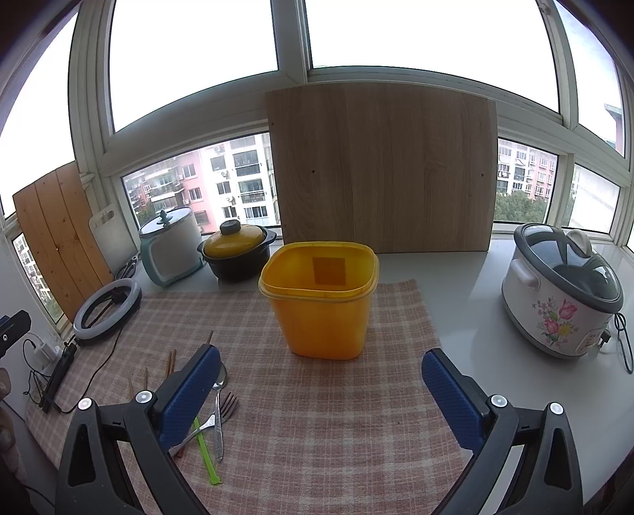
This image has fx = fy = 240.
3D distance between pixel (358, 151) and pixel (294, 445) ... 54.2 cm.
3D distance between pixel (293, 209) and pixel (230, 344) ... 32.9 cm.
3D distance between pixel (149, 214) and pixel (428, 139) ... 89.6 cm.
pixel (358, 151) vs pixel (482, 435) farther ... Pixel (358, 151).
